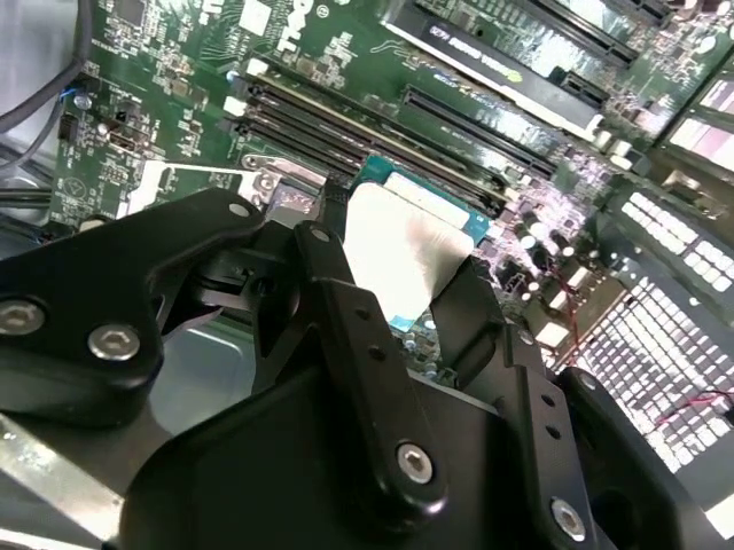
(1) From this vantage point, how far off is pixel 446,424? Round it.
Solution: 3in.
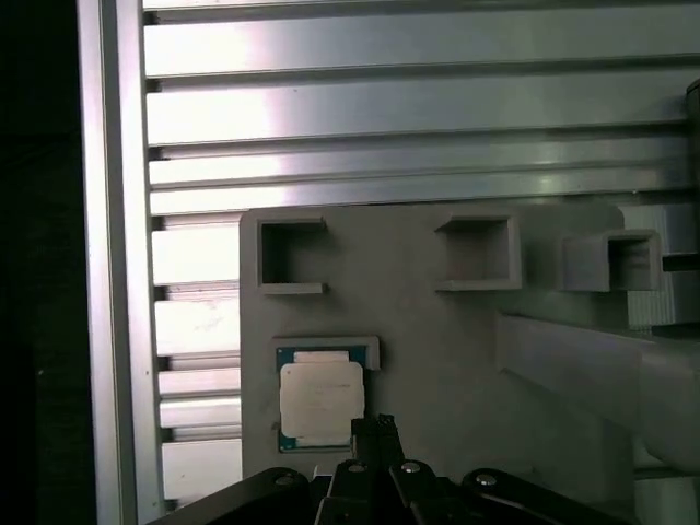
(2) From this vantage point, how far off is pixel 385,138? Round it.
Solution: 10in.
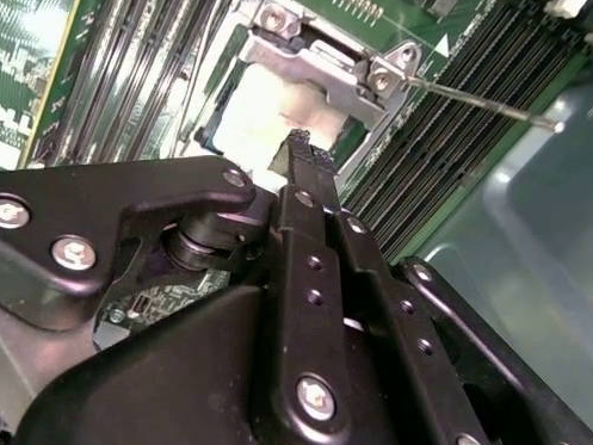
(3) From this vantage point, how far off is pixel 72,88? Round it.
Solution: 7in.
